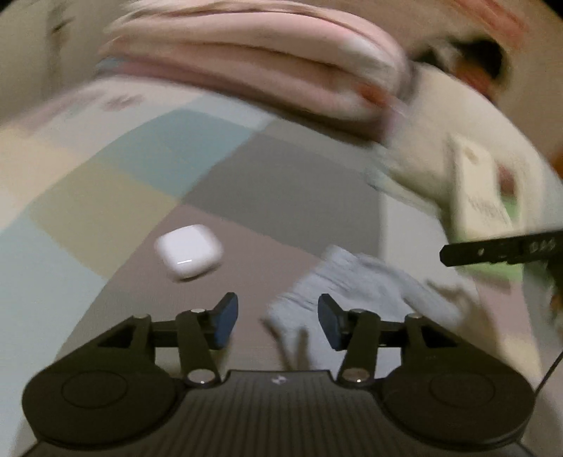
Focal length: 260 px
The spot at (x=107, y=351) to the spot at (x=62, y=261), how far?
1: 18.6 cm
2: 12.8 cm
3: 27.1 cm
1
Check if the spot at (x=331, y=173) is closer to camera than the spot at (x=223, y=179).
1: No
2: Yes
1
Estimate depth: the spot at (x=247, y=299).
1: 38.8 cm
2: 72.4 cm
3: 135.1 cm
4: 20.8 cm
4
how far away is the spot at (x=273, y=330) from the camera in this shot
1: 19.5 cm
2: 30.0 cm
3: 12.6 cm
1
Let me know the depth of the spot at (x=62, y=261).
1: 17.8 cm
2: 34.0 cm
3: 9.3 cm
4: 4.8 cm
1
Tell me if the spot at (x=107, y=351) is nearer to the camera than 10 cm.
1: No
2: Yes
2
